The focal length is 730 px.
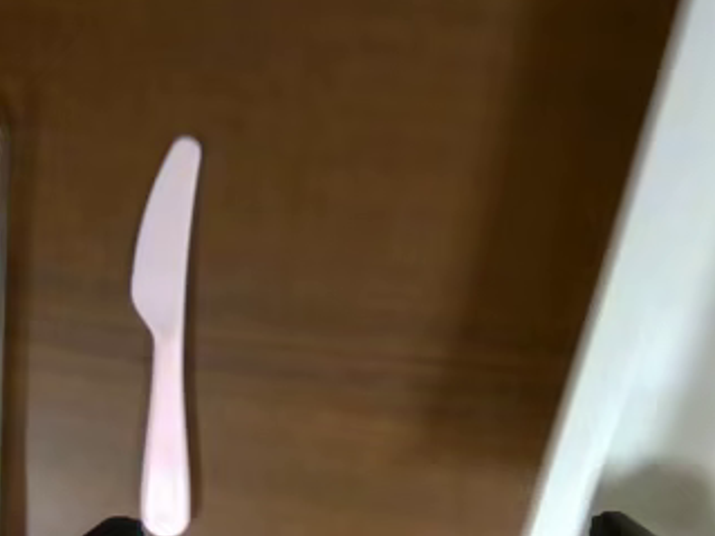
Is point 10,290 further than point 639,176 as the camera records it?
Yes

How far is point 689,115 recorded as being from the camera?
275 millimetres

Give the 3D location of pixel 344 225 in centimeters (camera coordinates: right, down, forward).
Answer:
(-0.5, -1.7, 29.3)

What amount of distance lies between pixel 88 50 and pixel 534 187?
0.598 ft

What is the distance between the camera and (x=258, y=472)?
31.7 centimetres

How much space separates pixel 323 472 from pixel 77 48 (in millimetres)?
200

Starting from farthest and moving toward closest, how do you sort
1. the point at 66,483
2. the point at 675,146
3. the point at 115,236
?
1. the point at 66,483
2. the point at 115,236
3. the point at 675,146

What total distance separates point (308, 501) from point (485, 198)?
0.152m

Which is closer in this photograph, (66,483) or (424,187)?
(424,187)

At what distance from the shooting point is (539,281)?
29.1 cm

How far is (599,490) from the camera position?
30.6cm

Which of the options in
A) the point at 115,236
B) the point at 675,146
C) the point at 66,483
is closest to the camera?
the point at 675,146

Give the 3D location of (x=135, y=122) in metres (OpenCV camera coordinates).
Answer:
(-0.088, -0.058, 0.293)

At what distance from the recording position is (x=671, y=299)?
0.289 metres

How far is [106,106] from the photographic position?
293mm

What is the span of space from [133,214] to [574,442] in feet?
0.638

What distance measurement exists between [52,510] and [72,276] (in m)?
0.111

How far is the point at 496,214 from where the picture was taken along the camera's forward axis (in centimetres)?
28.7

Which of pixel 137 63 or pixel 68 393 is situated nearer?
pixel 137 63

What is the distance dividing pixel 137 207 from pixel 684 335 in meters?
0.228

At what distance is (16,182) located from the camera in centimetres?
30.2

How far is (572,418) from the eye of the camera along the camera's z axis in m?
0.262

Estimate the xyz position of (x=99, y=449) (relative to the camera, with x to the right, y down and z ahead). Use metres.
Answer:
(-0.114, 0.080, 0.321)
